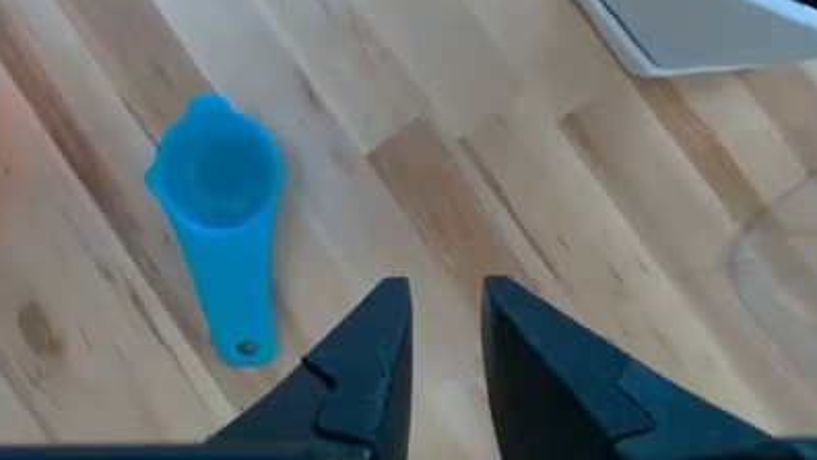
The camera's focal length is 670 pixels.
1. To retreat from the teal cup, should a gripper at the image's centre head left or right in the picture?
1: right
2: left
1
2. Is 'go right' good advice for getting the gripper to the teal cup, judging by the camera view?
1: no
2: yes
1
